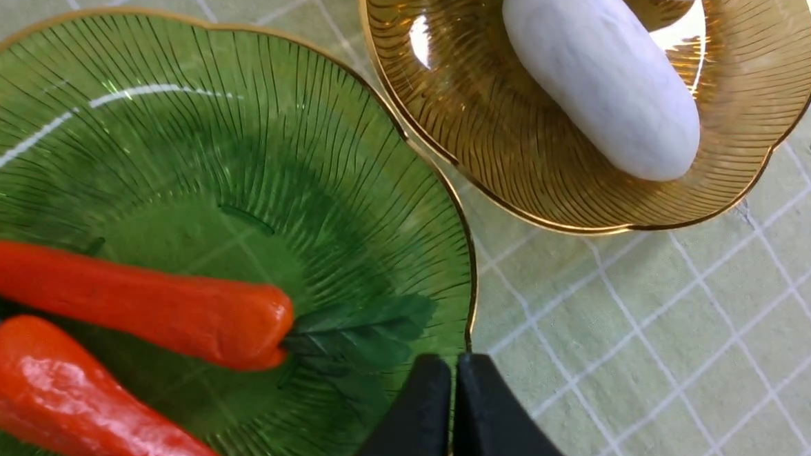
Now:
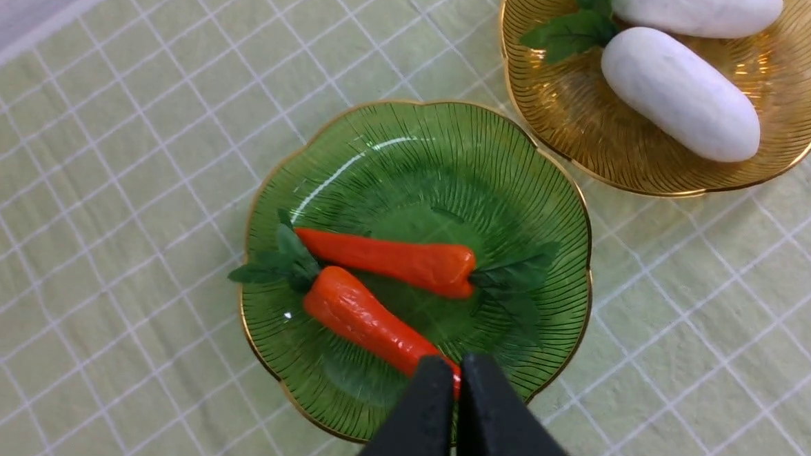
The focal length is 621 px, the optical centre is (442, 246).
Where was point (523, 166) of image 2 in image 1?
[378, 154]
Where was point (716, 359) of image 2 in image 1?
[605, 440]
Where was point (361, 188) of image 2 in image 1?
[87, 159]
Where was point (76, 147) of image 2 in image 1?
out of view
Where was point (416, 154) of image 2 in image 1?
[195, 108]
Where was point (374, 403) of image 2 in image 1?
out of view
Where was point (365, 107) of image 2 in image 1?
[92, 15]
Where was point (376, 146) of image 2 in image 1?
[121, 92]
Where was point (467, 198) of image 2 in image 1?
[282, 193]
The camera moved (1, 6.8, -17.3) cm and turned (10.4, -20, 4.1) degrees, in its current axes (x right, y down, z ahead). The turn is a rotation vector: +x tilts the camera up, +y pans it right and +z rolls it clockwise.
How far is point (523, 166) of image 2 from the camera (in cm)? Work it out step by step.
In image 1: (378, 154)
Lens distortion: small
Corrected for the turn = (378, 154) rotated by (-10.4, 20, -4.1) degrees = (596, 265)
Disparity in y = 265 - 166 = 99 px
Pixels from centre = 265 - 246 = 19 px
Depth = (focal length × move down - pixels from centre × move ahead) / disparity = (621 × 6.8 - 19 × (-17.3)) / 99 = (4222.8 - (-328.7)) / 99 = 4551.5 / 99 = 46.0 cm
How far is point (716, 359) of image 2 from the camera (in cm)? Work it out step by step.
In image 1: (605, 440)
Lens distortion: small
Corrected for the turn = (605, 440) rotated by (-10.4, 20, -4.1) degrees = (925, 601)
Disparity in y = 601 - 359 = 242 px
Pixels from centre = 601 - 246 = 355 px
Depth = (focal length × move down - pixels from centre × move ahead) / disparity = (621 × 6.8 - 355 × (-17.3)) / 242 = (4222.8 - (-6141.5)) / 242 = 10364.3 / 242 = 42.8 cm
